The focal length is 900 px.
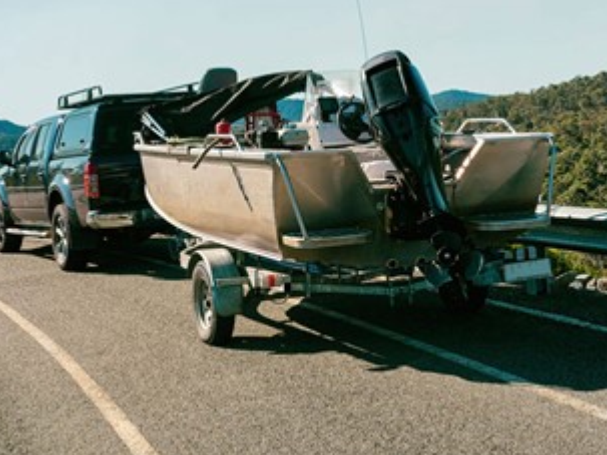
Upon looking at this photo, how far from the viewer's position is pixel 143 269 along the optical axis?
12.5m

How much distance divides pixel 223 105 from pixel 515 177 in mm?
4209

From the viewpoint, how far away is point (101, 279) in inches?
462

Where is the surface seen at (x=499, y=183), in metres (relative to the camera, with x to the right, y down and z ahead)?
(1.65, -0.37, 7.62)

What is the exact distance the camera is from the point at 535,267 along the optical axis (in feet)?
24.3

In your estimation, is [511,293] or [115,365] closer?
[115,365]

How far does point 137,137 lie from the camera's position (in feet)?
36.3

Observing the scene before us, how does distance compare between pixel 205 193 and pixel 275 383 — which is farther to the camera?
pixel 205 193

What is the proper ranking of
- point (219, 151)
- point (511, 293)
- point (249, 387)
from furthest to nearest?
point (511, 293) > point (219, 151) > point (249, 387)

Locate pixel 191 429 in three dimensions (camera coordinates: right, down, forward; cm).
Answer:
(-69, 124, 552)

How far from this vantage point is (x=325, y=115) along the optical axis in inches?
330

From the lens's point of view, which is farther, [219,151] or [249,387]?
[219,151]

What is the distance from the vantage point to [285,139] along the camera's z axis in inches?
309

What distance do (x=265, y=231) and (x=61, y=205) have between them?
6347mm

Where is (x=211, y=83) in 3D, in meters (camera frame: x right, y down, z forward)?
(-1.27, -1.99, 12.24)

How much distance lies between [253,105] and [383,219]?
3547 millimetres

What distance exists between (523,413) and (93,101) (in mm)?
8739

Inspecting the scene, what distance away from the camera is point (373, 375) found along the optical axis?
6.50 metres

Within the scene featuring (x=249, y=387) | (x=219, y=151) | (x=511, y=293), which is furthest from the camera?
(x=511, y=293)

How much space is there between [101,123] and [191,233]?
361cm

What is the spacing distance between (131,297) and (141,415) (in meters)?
4.53

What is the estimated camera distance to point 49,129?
45.2 ft

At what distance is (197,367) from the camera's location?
702 cm
